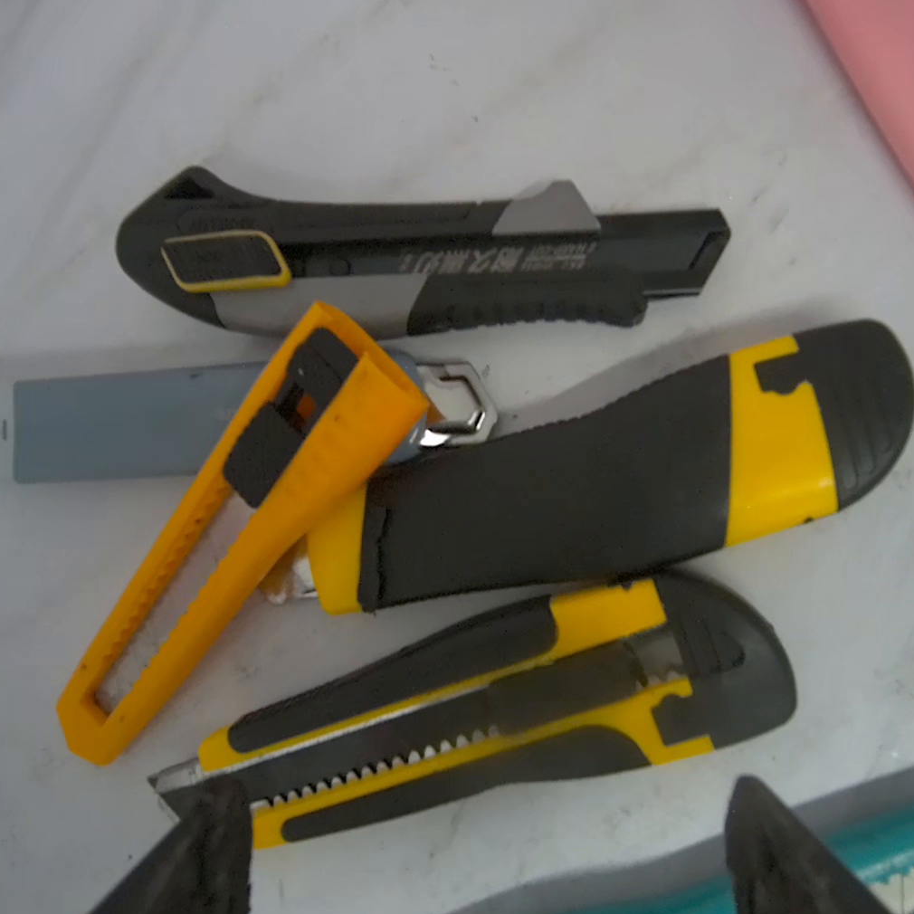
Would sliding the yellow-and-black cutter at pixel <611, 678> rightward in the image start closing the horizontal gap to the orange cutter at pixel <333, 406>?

No.

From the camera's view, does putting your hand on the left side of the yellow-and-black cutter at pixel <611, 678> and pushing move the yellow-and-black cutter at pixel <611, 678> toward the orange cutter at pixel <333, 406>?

No.

